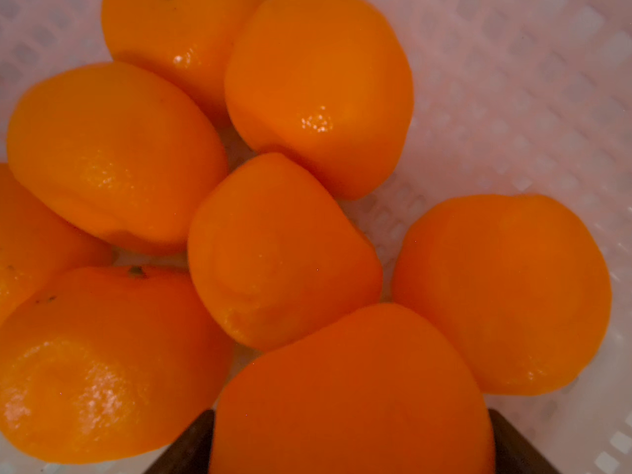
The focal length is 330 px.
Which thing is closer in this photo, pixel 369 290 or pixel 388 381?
pixel 388 381

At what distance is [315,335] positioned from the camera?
8.6cm

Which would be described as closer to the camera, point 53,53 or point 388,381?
point 388,381

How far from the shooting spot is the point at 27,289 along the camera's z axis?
0.14 metres

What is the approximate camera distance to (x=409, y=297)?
11.4 cm

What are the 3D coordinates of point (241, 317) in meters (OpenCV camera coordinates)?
(-0.022, 0.023, 0.106)

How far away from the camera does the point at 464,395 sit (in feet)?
0.24

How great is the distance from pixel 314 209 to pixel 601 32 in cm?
8.9

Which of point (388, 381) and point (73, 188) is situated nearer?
point (388, 381)

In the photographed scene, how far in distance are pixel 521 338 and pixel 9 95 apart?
0.24m

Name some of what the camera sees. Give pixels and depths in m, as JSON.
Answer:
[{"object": "orange", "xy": [351, 365], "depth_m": 0.075}]

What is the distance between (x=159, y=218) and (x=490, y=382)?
13.1 centimetres

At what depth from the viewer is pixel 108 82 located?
13.0 centimetres

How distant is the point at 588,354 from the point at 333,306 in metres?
0.09

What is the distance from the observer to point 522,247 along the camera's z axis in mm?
106

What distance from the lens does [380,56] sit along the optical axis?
11.1cm

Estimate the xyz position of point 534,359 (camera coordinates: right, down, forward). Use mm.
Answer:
(70, 36, 99)

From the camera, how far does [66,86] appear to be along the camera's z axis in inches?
5.10
